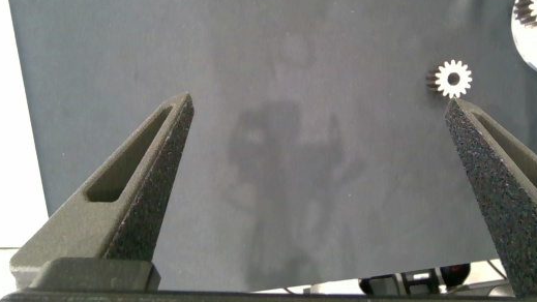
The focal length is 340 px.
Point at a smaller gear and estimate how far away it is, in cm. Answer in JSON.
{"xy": [449, 79], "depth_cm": 38.6}
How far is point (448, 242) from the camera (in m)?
0.413
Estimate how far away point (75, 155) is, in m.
0.386
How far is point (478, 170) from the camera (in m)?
0.104
